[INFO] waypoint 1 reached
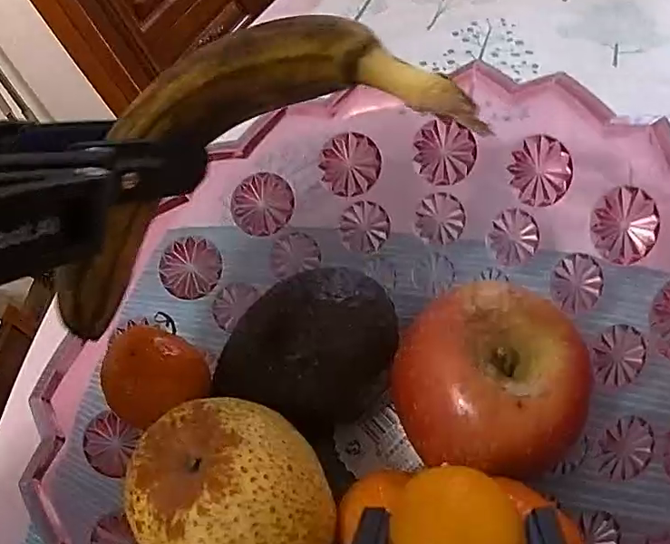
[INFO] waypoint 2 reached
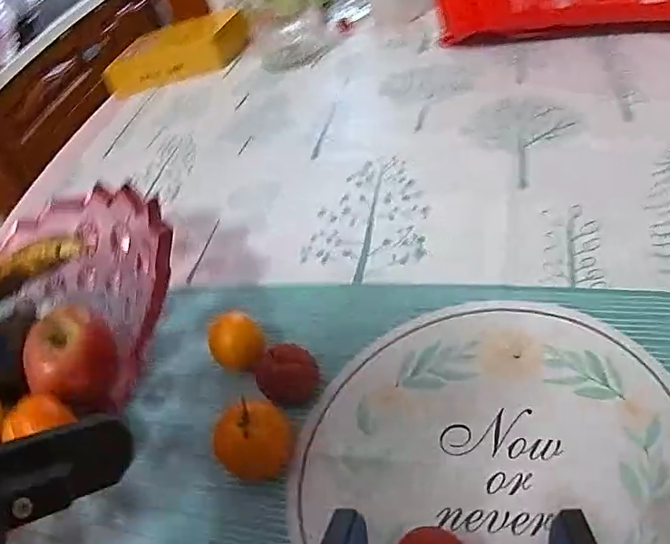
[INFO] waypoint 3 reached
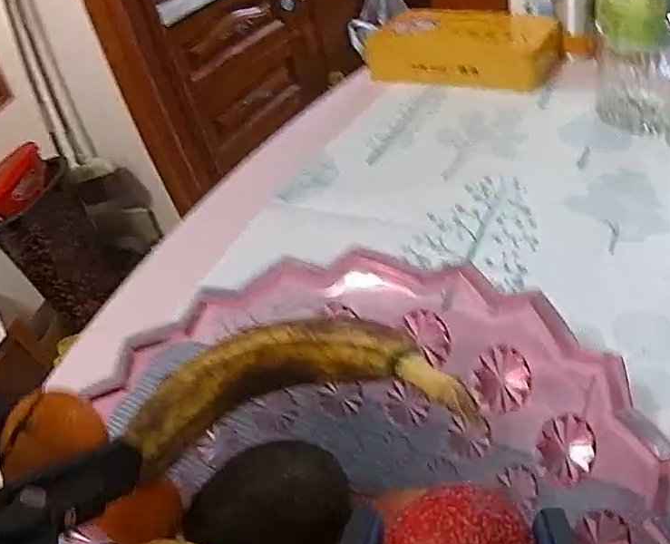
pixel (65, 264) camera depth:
123.5 cm.
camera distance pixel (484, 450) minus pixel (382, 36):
-32.4 cm.
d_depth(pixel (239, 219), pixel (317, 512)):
24.0 cm.
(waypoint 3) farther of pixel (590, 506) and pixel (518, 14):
Pixel (518, 14).
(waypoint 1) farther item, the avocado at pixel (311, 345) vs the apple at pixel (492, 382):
The avocado.
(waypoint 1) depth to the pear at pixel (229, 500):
14.1 cm.
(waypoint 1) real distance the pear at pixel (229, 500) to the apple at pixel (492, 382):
8.1 cm.
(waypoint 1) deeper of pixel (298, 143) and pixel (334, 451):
Pixel (298, 143).
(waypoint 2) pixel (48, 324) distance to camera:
31.1 cm.
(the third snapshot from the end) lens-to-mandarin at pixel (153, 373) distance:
18.8 cm.
